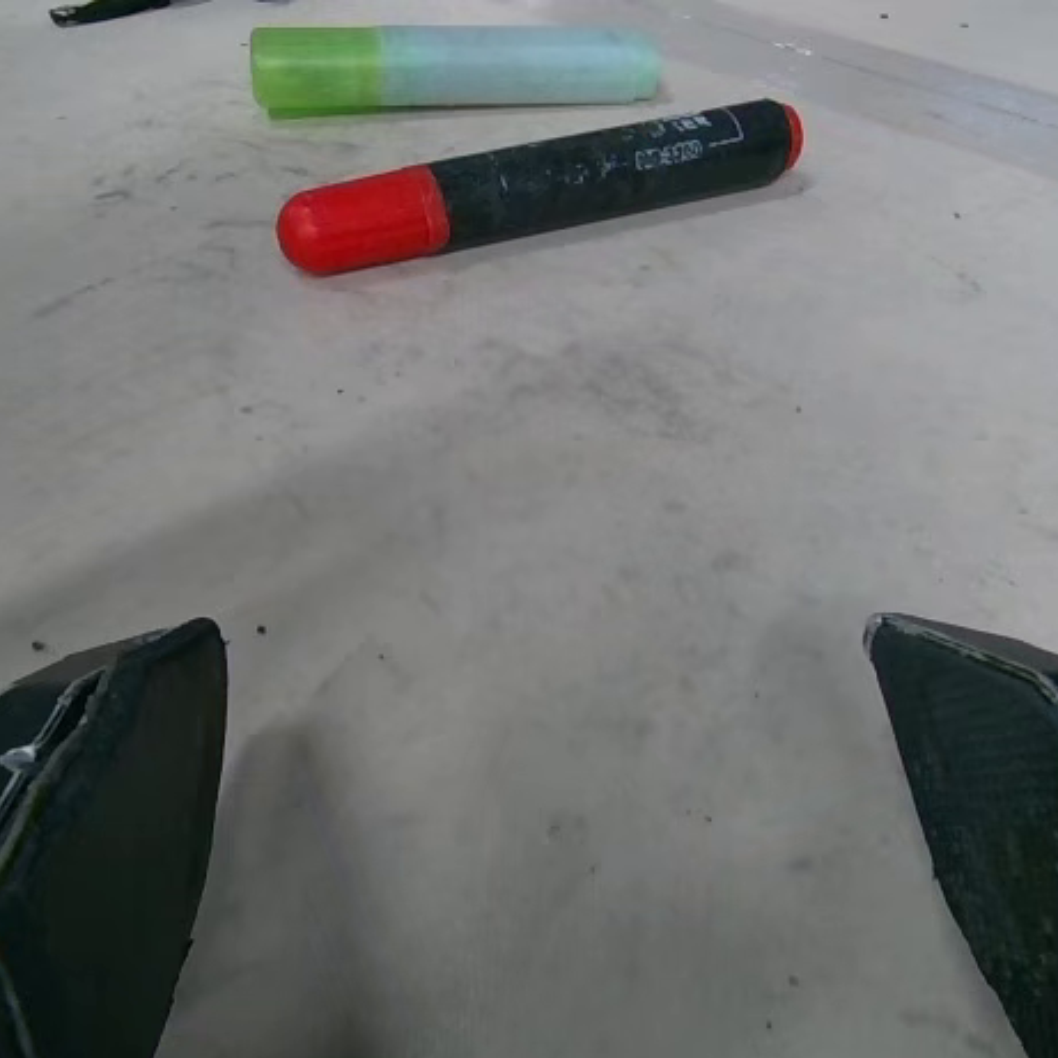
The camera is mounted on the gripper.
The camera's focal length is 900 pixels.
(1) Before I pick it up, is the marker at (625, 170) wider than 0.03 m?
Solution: no
